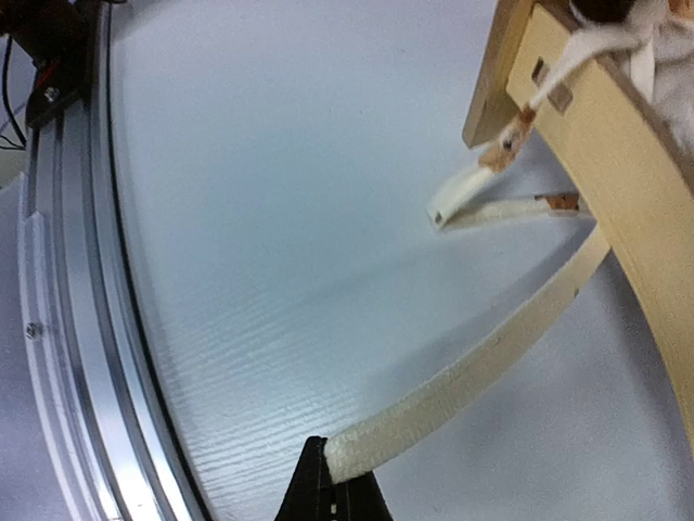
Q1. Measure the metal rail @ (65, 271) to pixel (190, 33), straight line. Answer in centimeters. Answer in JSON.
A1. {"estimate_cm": 21.3}

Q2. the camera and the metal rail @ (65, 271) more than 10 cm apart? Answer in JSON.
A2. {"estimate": true}

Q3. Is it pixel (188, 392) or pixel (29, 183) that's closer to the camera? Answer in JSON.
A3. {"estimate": "pixel (188, 392)"}

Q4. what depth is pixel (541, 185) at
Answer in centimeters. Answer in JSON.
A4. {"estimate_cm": 18.6}

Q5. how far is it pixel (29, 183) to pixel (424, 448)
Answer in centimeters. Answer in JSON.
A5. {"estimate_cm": 32.4}

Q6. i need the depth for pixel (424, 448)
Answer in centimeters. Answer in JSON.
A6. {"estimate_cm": 15.6}

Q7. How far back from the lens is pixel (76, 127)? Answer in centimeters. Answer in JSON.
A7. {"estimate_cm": 22.7}

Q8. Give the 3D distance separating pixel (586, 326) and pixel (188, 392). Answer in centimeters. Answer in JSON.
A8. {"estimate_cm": 20.9}

